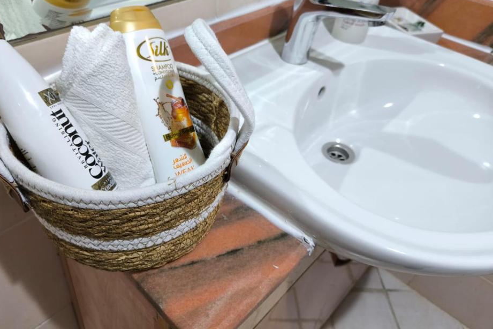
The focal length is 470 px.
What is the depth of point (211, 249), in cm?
50.1
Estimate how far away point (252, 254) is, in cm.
49.8
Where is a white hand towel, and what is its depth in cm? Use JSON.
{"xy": [105, 103], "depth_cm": 40.4}
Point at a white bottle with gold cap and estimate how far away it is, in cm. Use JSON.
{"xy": [34, 110], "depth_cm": 39.5}
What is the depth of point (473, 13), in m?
0.859
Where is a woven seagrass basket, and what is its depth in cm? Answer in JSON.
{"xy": [139, 208], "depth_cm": 36.6}
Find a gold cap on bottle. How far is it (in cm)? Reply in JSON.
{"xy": [133, 19], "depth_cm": 43.6}
